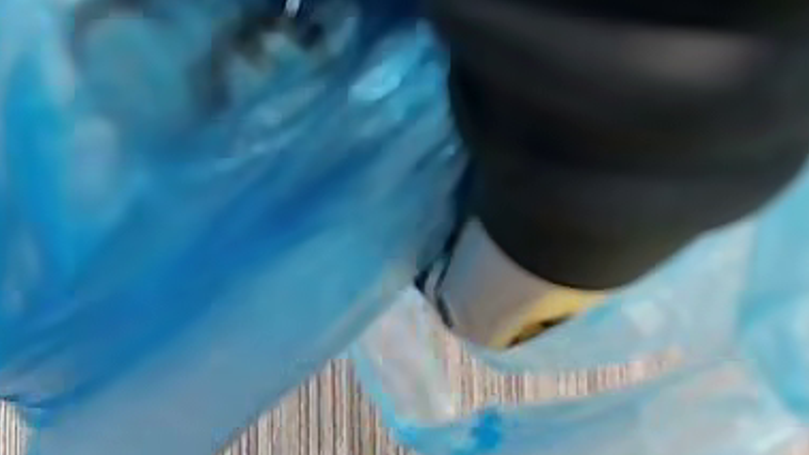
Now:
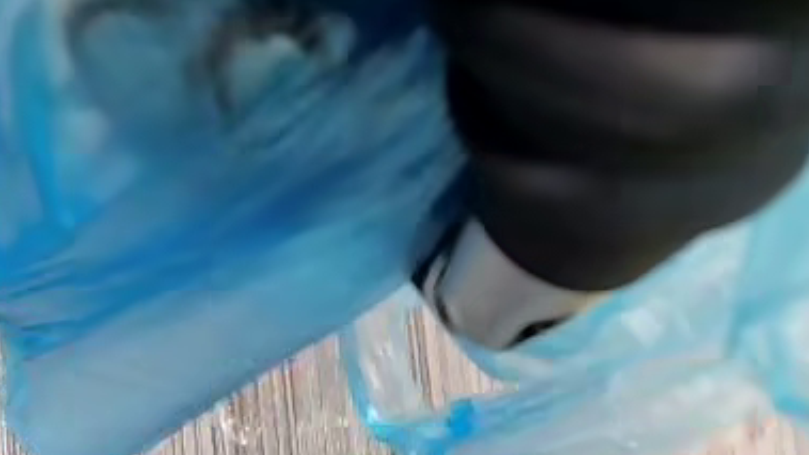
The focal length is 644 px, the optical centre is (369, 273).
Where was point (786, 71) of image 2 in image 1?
on the gripper
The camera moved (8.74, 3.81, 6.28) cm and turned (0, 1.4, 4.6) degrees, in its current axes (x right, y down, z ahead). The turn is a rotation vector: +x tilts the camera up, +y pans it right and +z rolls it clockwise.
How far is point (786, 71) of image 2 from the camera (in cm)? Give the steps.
Same point in image 1: it moves with the camera, so can't triangulate
Depth ≈ 6.0 cm
